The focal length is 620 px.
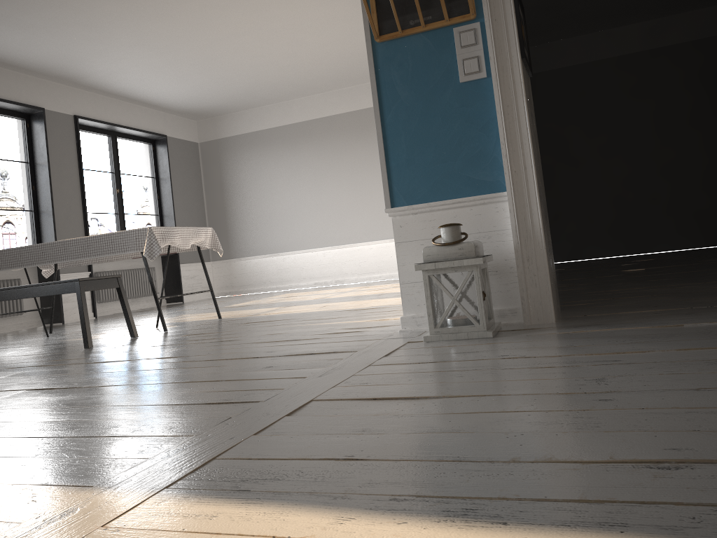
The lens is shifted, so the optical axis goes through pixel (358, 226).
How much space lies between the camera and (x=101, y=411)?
75.2 inches

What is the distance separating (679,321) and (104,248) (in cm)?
394

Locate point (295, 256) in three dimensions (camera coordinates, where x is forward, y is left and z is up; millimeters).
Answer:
(9852, 1008, -467)

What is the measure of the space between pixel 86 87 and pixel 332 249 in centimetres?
411

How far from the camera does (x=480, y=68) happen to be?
283 cm

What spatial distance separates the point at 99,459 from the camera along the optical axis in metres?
1.38

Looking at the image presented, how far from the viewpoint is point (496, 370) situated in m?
1.85

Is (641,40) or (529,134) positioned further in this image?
(641,40)

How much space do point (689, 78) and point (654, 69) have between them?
434mm

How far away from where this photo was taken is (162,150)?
9675mm

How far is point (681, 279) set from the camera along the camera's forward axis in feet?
13.1

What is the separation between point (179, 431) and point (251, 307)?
4.78 m

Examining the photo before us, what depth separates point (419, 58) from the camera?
2.94 meters

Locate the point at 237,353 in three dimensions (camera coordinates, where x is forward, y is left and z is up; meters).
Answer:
(2.89, 0.56, -0.59)

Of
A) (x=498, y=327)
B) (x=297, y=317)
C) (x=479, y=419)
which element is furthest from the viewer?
(x=297, y=317)

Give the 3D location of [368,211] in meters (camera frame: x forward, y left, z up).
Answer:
(9.42, -0.15, 0.22)

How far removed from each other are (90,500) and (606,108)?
8.31m

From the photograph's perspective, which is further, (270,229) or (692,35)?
(270,229)

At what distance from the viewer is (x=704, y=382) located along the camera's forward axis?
1.43m

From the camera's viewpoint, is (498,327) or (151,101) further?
(151,101)

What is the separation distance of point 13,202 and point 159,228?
44217 millimetres

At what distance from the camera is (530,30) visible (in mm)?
7899

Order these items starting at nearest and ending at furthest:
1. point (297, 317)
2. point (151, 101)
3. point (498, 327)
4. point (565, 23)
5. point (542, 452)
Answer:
1. point (542, 452)
2. point (498, 327)
3. point (297, 317)
4. point (565, 23)
5. point (151, 101)
